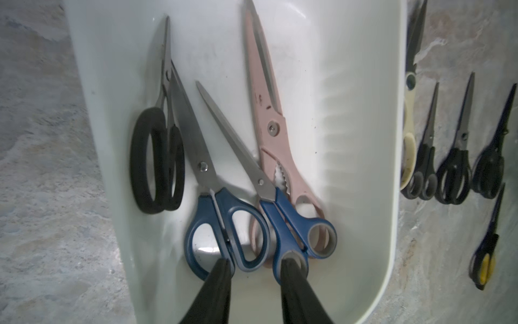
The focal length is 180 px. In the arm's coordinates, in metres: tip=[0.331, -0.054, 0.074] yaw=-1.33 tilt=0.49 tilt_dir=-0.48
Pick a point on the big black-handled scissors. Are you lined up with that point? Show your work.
Big black-handled scissors: at (166, 138)
Spot straight below the gripper: (235, 225)
Gap right in the image ~ -0.043 m
Gap up in the image ~ 0.062 m
Image right, in the arm's axes = (cos(yaw), sin(yaw)) = (cos(-1.33), sin(-1.33)) = (0.238, -0.971)
Image up, in the arm's axes = (-sin(yaw), cos(yaw)) = (0.971, 0.238)
Move = gap right * image right + gap up * image up = -0.043 * (0.238, -0.971) + 0.062 * (0.971, 0.238) = (0.050, 0.057) m
New position = tip + move = (0.331, -0.054) + (0.050, 0.057) = (0.381, 0.003) m
Distance to move = sqrt(0.050**2 + 0.057**2) = 0.076 m
Lined up (within 0.02 m)? 0.076 >= 0.02, so no
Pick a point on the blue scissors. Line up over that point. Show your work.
Blue scissors: at (278, 207)
Spot straight below the gripper: (235, 225)
Gap right in the image ~ 0.036 m
Gap up in the image ~ 0.011 m
Image right, in the arm's axes = (cos(yaw), sin(yaw)) = (cos(-1.33), sin(-1.33)) = (0.238, -0.971)
Image up, in the arm's axes = (-sin(yaw), cos(yaw)) = (0.971, 0.238)
Move = gap right * image right + gap up * image up = 0.036 * (0.238, -0.971) + 0.011 * (0.971, 0.238) = (0.019, -0.032) m
New position = tip + move = (0.331, -0.054) + (0.019, -0.032) = (0.350, -0.086) m
Distance to move = sqrt(0.019**2 + (-0.032)**2) = 0.037 m
Lined up already (within 0.02 m)? 0.037 >= 0.02, so no
